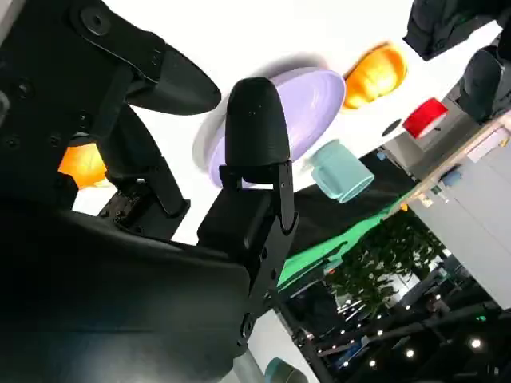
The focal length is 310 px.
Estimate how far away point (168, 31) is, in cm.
21.0
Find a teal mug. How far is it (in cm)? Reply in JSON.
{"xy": [339, 173], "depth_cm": 55.5}
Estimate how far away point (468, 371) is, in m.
3.778
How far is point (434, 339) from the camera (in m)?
4.101
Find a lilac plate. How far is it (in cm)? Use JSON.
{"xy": [311, 92], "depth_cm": 38.0}
